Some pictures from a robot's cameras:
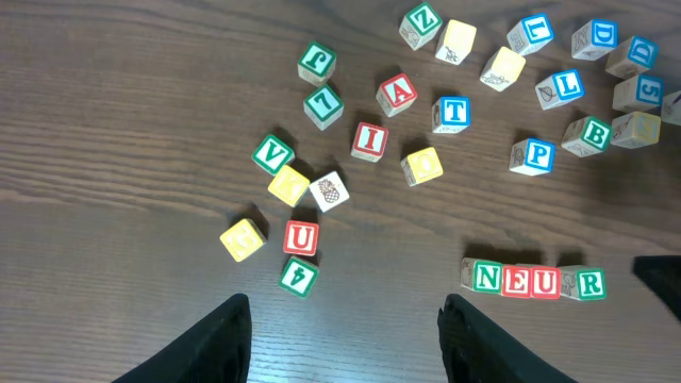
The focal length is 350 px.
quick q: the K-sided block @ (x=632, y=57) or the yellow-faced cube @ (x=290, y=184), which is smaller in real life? The yellow-faced cube.
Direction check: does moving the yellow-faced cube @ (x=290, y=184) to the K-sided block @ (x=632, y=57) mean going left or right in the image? Right.
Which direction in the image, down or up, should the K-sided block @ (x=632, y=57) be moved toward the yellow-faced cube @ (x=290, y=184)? Down.
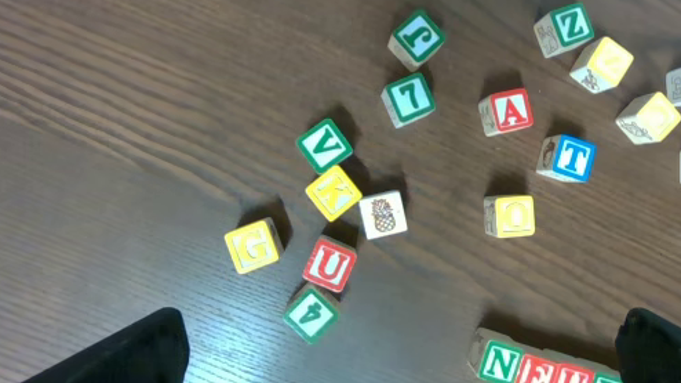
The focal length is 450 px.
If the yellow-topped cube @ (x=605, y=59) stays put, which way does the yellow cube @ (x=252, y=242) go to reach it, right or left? Right.
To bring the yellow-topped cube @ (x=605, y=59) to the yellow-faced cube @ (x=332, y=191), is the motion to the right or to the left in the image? Left.
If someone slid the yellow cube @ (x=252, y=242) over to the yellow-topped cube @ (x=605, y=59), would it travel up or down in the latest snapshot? Up.
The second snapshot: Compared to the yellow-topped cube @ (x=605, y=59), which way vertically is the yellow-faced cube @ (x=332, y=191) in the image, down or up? Down.
